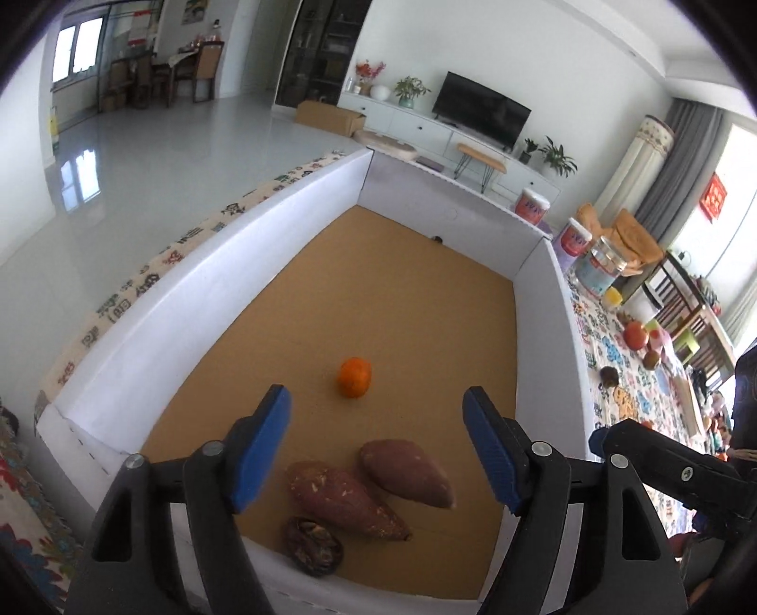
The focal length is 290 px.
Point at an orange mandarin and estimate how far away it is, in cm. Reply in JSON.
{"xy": [353, 376], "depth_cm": 22.6}
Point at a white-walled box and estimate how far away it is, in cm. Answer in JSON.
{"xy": [226, 284], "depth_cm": 21.2}
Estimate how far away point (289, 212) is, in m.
0.26
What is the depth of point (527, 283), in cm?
37.5
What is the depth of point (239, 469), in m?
0.06
